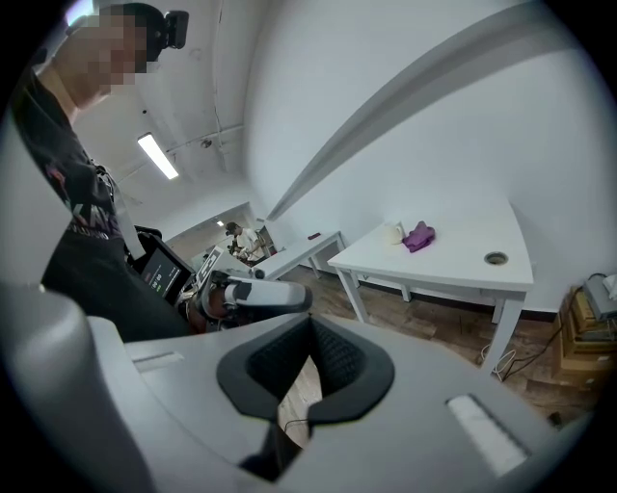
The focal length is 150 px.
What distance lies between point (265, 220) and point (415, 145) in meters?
3.38

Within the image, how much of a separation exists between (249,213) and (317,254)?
269.3 centimetres

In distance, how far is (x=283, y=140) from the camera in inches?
52.18

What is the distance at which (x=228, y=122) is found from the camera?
177.8cm

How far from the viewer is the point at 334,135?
844 mm

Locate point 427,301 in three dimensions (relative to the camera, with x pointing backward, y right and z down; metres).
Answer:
(-0.943, 0.932, 0.472)

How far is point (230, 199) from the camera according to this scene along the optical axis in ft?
10.75

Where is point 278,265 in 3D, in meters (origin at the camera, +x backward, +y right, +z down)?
(-1.317, -0.312, 0.203)

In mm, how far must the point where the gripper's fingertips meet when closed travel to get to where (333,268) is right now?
2002

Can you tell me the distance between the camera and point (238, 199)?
3344 millimetres

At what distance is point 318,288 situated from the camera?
2.12m

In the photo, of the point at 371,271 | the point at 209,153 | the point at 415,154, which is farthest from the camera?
the point at 209,153

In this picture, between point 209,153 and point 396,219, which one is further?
point 209,153

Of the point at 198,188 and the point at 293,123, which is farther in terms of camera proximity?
the point at 198,188

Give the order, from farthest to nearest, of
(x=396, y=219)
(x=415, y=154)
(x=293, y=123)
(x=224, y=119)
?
(x=224, y=119) > (x=293, y=123) > (x=396, y=219) > (x=415, y=154)

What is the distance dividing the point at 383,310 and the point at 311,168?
1.50 m

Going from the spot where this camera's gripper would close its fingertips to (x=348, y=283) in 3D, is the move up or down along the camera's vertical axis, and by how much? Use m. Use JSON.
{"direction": "down", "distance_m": 0.175}

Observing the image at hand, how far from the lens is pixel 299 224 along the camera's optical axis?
2.35 m

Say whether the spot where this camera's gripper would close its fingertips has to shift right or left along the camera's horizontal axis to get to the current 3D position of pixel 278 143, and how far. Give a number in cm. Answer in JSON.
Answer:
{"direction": "left", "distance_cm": 37.8}

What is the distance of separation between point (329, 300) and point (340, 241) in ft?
2.45

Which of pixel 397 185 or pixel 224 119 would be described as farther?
pixel 224 119

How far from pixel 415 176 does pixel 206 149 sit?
3.40m

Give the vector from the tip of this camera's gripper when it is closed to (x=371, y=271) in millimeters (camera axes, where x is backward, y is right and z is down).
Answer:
(-419, 235, 52)

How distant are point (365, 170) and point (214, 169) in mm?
3722

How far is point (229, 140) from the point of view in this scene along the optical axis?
218.8 cm

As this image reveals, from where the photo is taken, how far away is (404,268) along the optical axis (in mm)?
413

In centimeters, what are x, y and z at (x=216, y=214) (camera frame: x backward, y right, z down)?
(-315.2, -233.2, -71.7)
